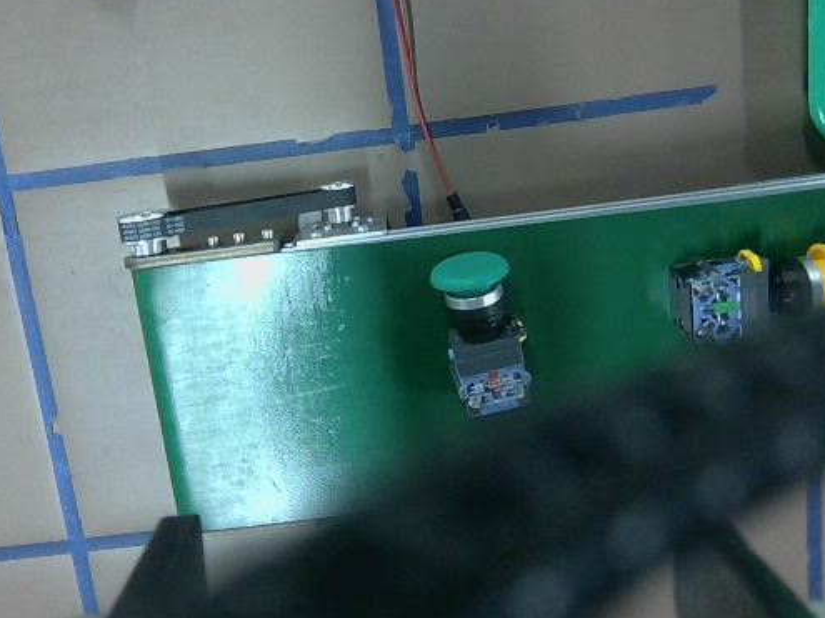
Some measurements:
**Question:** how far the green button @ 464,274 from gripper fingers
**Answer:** ~23.7 centimeters

